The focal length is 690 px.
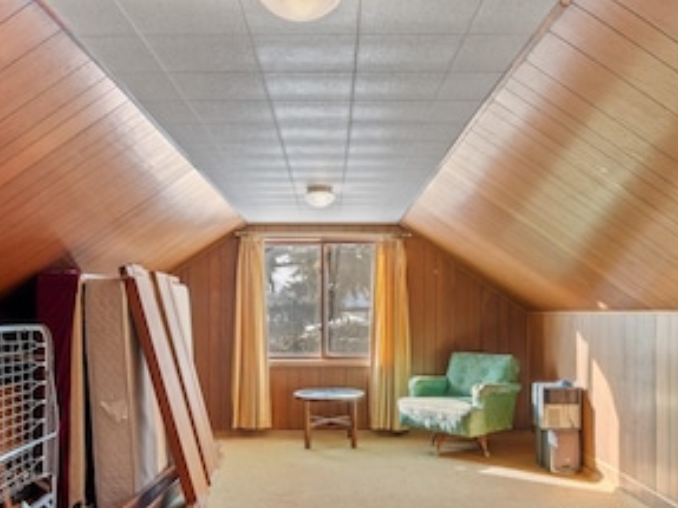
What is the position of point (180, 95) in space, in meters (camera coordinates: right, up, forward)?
(-0.68, 0.66, 3.01)

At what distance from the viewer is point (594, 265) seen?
428cm

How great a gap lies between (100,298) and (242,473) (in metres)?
1.78

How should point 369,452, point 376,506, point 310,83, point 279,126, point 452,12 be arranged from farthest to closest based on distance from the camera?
1. point 369,452
2. point 376,506
3. point 279,126
4. point 310,83
5. point 452,12

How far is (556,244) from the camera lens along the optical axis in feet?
14.3

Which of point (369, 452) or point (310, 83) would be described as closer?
point (310, 83)

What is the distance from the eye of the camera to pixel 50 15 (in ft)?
7.29

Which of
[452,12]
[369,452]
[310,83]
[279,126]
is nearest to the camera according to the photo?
[452,12]

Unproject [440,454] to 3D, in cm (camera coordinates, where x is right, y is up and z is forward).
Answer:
(85, -171, 579)

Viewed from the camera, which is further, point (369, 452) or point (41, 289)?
point (369, 452)

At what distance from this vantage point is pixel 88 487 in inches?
166

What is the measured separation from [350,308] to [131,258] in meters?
2.61

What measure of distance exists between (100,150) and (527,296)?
14.0 ft

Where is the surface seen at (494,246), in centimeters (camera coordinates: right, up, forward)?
(118, 4, 533)

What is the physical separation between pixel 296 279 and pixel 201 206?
82.7 inches

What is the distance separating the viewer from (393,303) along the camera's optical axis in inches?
269

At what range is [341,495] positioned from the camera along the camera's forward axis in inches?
178

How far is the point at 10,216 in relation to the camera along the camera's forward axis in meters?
3.31

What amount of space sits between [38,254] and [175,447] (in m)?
1.40

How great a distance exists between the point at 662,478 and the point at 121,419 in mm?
3330

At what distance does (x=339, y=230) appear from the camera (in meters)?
7.09

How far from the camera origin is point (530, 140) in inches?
127

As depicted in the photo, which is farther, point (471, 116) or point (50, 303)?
point (50, 303)
